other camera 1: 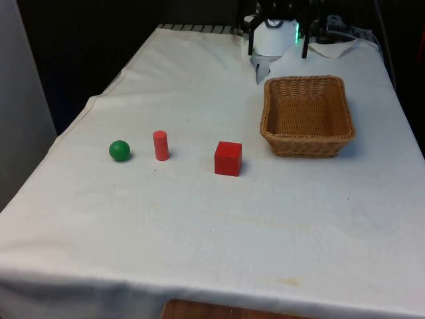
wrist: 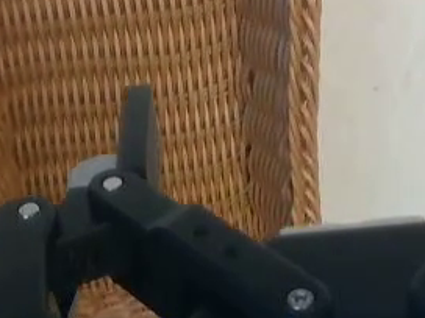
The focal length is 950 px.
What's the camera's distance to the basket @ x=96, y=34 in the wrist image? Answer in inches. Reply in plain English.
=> The range from the camera to the basket @ x=96, y=34 in the wrist image is 19.0 in.
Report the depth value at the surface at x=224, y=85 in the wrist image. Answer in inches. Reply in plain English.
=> The photo places the surface at x=224, y=85 in the wrist image at a depth of 19.9 in.
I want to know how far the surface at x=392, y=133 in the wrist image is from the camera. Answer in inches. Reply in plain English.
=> The surface at x=392, y=133 in the wrist image has a depth from the camera of 21.4 in.
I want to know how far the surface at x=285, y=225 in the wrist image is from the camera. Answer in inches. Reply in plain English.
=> The surface at x=285, y=225 in the wrist image is at a depth of 20.2 in.
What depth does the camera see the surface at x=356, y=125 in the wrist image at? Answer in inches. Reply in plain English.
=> The distance from the camera to the surface at x=356, y=125 in the wrist image is 21.2 in.
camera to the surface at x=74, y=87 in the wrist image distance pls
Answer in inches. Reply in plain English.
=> The surface at x=74, y=87 in the wrist image appears at a camera distance of 19.6 in.
